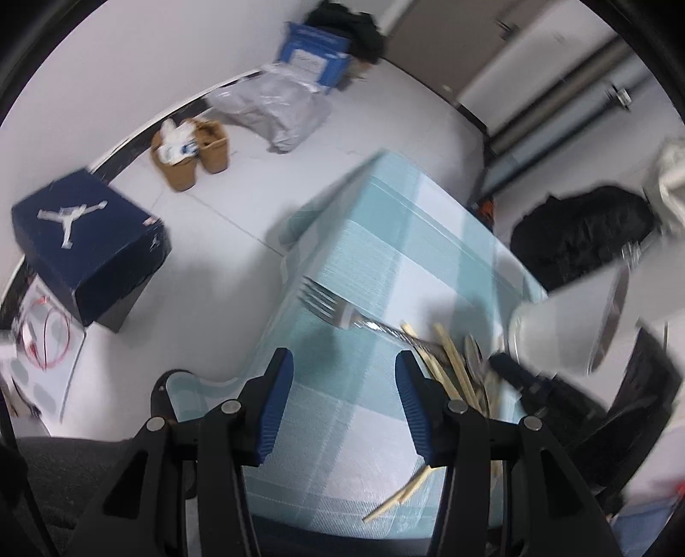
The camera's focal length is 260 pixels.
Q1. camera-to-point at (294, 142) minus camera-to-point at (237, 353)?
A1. 19.8 centimeters

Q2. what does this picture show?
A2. it shows a view from a gripper above a table with cutlery and chopsticks, with shoes, boxes and a plastic bag on the floor nearby.

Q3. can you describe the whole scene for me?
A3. a black gripper with blue finger pads hangs over a table covered in a pale teal and white checked cloth, with a fork, light wooden chopsticks and a white container on it. on the pale tiled floor beside it there's a dark blue shoebox with a white logo, a pair of brown shoes and a grey plastic bag. a blue box and something black sit further back near a door.

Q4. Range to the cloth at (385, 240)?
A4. 23.6 centimeters

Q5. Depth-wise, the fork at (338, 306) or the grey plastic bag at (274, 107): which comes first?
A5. the fork

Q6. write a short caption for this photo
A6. a gripper reaches over a checked tablecloth with a fork and some chopsticks on it.

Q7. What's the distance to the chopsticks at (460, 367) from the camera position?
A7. 22.0 centimeters

